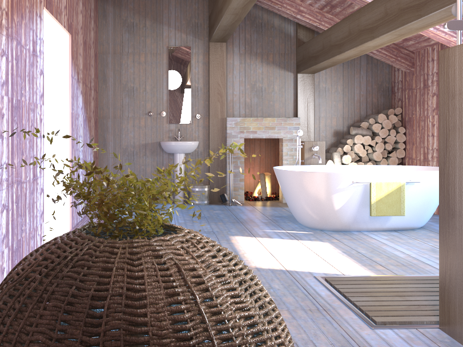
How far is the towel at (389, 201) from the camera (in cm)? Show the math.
Edge pixels: (370, 199), (405, 199)
True span: about 35.7 cm
Apparent span = 405 - 370 = 35 px
Focal length: about 510 px
Distance from the camera = focal length * true span / apparent span = 510 * 35.7 / 35 = 520.2 cm
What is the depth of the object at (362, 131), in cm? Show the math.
Edge pixels: (349, 130), (372, 133)
True span: about 34.0 cm
Apparent span = sqrt((372 - 349)^2 + (133 - 130)^2) = 23 px
Distance from the camera = focal length * true span / apparent span = 510 * 34.0 / 23 = 753.9 cm
